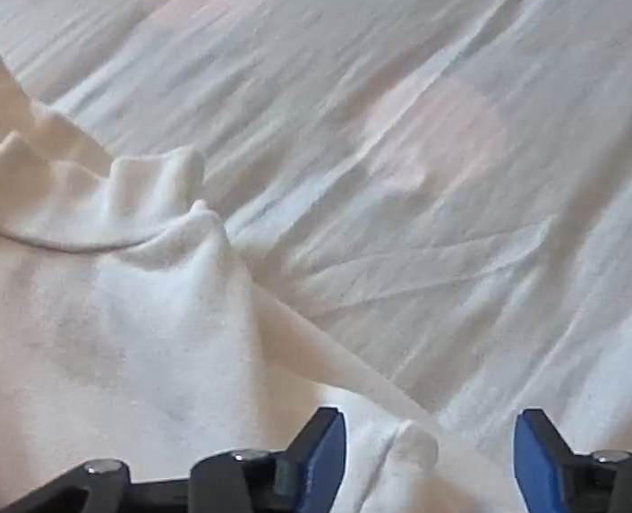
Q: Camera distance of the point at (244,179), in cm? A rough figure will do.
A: 28 centimeters
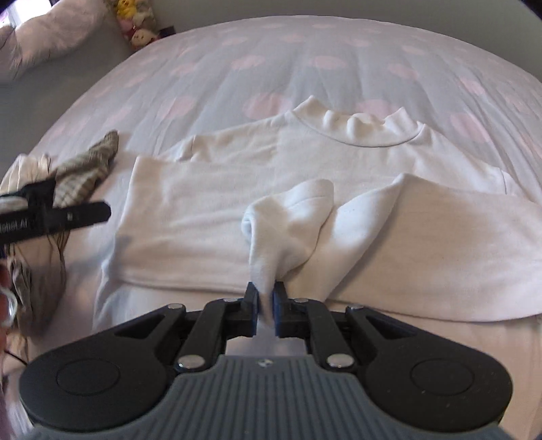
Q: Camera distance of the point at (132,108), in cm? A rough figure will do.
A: 39 centimeters
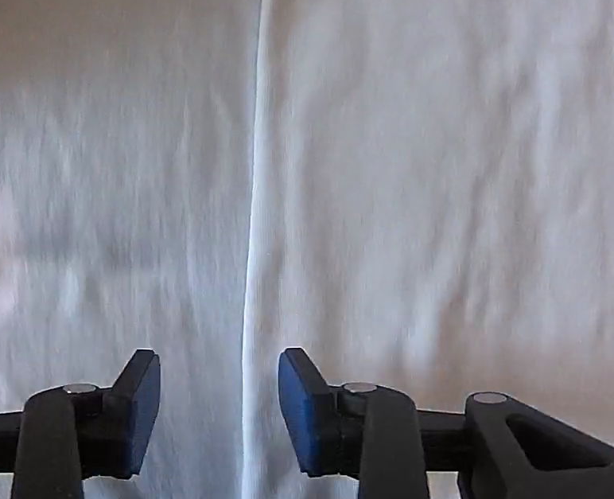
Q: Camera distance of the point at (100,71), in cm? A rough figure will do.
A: 20 centimeters
